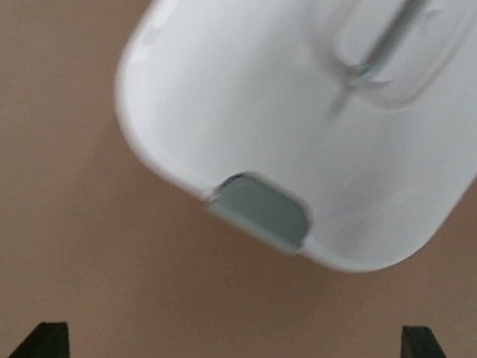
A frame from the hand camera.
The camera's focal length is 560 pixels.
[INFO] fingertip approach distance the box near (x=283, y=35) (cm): 16.9
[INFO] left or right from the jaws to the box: right
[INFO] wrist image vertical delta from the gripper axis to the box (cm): 10.0 up
